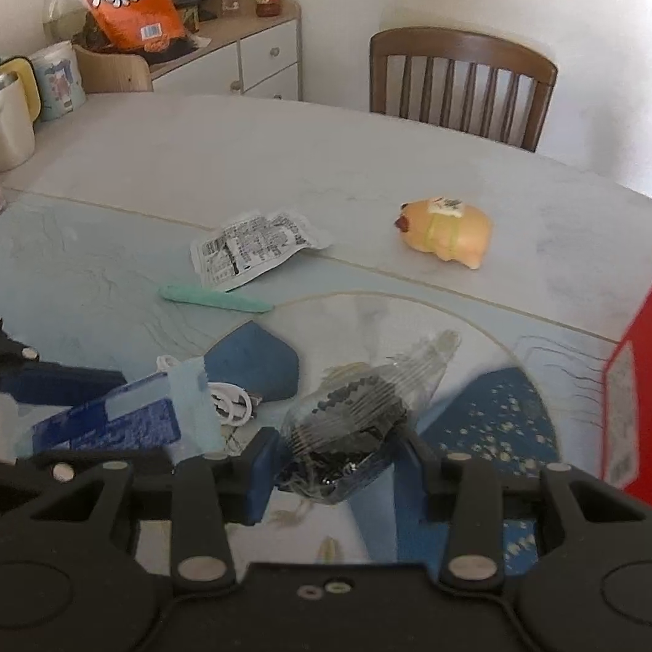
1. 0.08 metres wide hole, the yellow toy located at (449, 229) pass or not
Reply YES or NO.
YES.
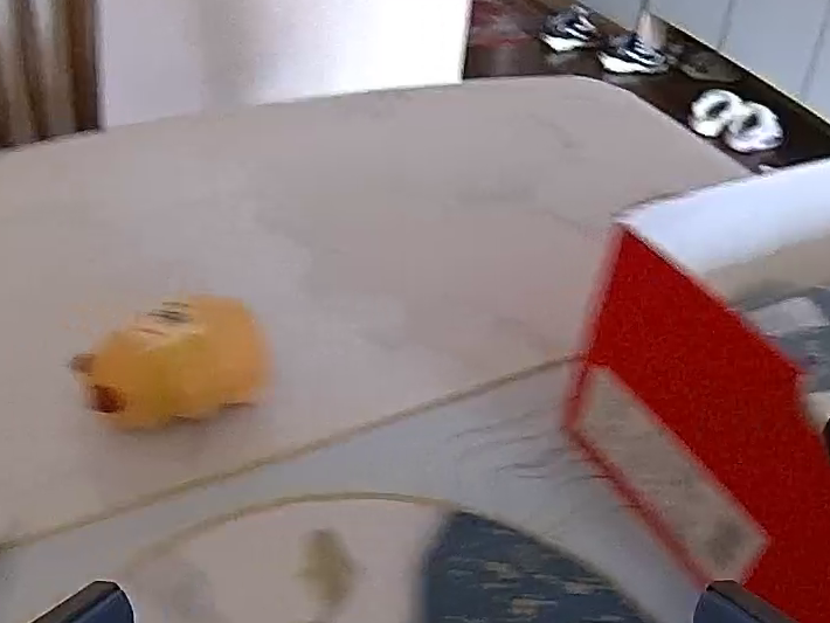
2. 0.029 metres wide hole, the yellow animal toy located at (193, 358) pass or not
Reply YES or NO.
NO.
